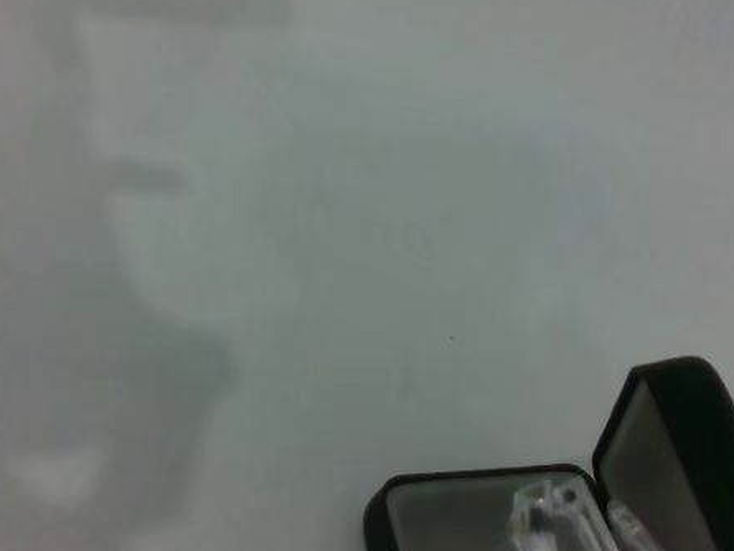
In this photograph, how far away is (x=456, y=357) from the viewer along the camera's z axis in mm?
307

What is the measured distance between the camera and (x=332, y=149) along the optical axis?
34.3cm

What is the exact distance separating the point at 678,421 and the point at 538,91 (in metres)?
0.22

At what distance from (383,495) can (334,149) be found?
13.4 centimetres

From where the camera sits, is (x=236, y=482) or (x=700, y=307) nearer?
(x=236, y=482)

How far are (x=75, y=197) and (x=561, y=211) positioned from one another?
175 mm

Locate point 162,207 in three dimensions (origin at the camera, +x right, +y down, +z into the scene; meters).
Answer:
(-0.061, -0.020, 0.299)

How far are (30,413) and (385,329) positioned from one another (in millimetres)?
108

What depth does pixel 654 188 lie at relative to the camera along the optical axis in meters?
0.40

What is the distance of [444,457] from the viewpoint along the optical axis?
28.0 cm

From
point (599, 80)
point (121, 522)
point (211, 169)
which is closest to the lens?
point (121, 522)

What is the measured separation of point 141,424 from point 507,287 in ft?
0.45

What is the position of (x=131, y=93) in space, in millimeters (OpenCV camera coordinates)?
(-75, -58, 321)

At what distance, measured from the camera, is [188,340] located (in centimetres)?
27.4

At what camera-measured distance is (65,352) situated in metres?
0.26

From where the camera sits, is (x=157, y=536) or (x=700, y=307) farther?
(x=700, y=307)

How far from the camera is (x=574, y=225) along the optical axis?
0.37m

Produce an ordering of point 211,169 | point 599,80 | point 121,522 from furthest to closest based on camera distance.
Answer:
point 599,80
point 211,169
point 121,522

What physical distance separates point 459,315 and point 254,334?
7.0 centimetres

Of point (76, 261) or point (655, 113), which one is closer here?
point (76, 261)

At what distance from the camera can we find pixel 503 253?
1.127 feet

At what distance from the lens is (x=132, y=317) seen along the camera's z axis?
271mm

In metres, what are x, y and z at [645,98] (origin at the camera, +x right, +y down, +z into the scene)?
(0.119, -0.075, 0.436)
